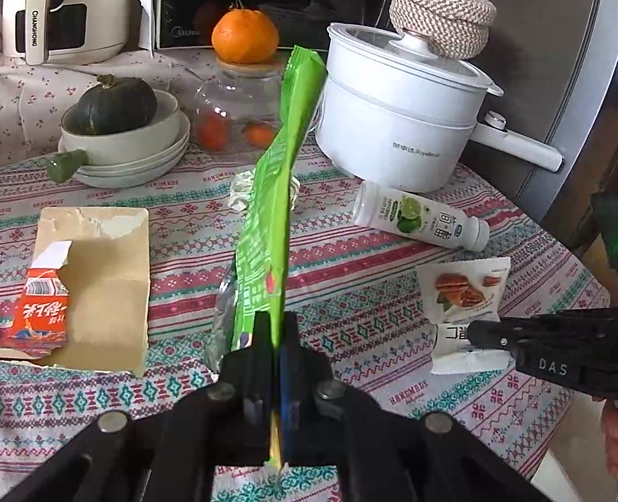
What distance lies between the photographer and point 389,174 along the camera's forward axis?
1.367ft

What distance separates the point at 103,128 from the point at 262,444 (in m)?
0.368

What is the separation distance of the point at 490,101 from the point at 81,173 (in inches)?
28.53

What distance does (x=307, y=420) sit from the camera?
0.255ft

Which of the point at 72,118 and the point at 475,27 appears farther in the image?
the point at 475,27

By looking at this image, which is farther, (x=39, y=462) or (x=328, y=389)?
(x=39, y=462)

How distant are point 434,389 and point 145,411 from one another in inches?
8.85

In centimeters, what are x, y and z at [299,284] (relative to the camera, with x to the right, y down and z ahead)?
(-0.9, 3.0, 31.4)

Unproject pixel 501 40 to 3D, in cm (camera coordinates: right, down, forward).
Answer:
(39.8, -40.9, 52.1)

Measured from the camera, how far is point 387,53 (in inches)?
12.51

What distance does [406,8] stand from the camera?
0.375 metres

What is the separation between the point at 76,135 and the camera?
28.9 centimetres

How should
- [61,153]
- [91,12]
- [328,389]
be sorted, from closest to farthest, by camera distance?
[328,389] → [61,153] → [91,12]

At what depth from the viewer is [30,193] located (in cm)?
31.1

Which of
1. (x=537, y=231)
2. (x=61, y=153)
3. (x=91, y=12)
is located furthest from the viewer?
(x=537, y=231)

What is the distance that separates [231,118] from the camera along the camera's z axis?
1.339 feet

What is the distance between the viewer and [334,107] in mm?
410

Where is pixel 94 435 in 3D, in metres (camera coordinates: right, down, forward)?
(-0.046, 0.042, 0.058)

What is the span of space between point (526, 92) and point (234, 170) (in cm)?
55.8

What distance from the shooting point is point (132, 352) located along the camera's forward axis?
22.8cm

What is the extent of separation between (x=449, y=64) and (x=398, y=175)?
0.178 meters

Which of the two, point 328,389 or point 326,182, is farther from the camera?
point 326,182

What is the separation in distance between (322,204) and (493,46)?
1.736 ft
